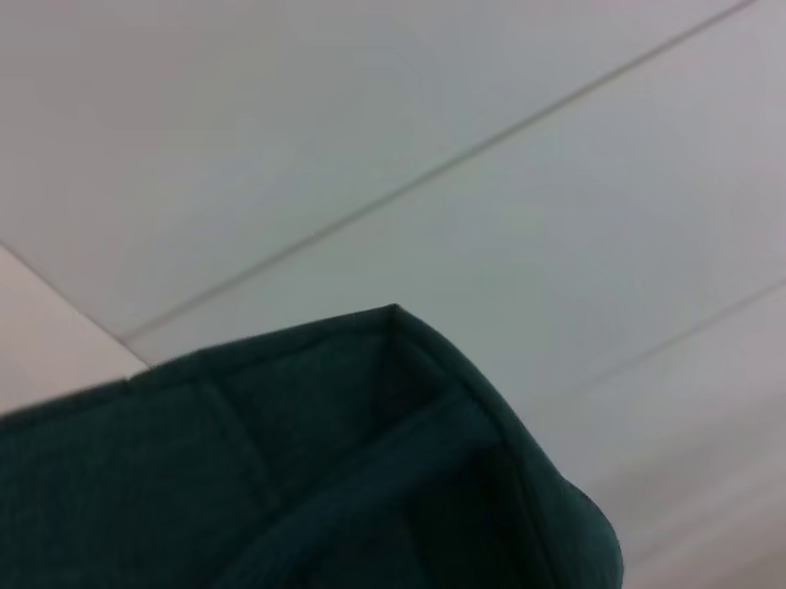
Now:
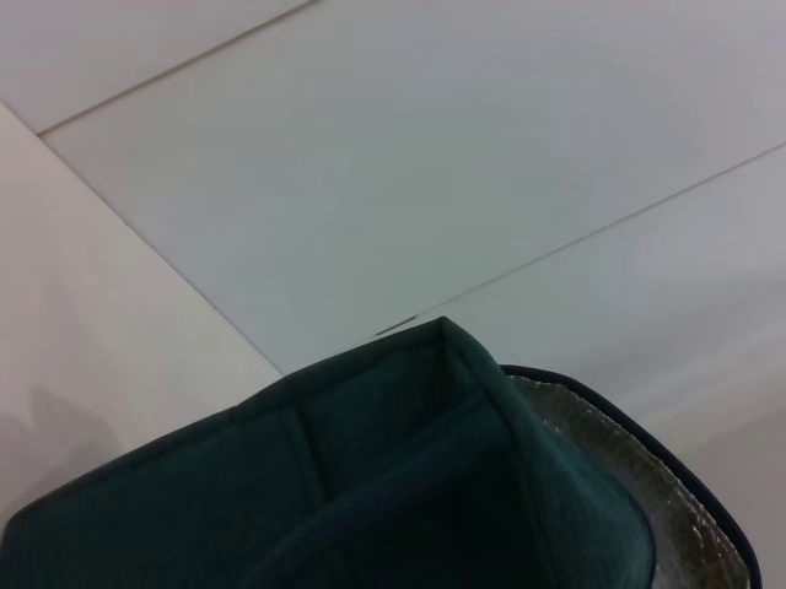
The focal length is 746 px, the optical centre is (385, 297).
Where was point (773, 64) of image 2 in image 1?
[754, 218]
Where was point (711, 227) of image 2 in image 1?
[727, 356]
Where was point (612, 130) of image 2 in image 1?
[612, 286]
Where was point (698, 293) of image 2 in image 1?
[728, 416]
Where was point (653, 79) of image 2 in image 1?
[643, 242]
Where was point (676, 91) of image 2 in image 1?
[666, 249]
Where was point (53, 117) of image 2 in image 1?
[132, 326]
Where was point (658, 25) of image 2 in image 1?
[639, 201]
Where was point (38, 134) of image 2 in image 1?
[119, 339]
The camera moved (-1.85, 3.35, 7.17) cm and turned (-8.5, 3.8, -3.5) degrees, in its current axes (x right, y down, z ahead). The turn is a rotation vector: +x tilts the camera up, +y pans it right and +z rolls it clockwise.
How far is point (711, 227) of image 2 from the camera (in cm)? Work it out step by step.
In image 1: (727, 356)
Lens distortion: small
Without the rotation = (727, 356) rotated by (8.5, -3.8, 3.5) degrees = (667, 264)
Parallax in x = 667 - 711 = -44 px
Pixels from centre = 667 - 385 = 282 px
Depth = (focal length · move right - pixels from centre · move ahead) / parallax = (746 · (-1.85) - 282 · 7.17) / (-44) = (-1380.1 - 2021.94) / (-44) = -3402.04 / (-44) = 77.3 cm
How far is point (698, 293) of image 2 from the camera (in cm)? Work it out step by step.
In image 1: (728, 416)
Lens distortion: small
Without the rotation = (728, 416) rotated by (8.5, -3.8, 3.5) degrees = (661, 321)
Parallax in x = 661 - 698 = -37 px
Pixels from centre = 661 - 385 = 276 px
Depth = (focal length · move right - pixels from centre · move ahead) / parallax = (746 · (-1.85) - 276 · 7.17) / (-37) = (-1380.1 - 1978.92) / (-37) = -3359.02 / (-37) = 90.8 cm
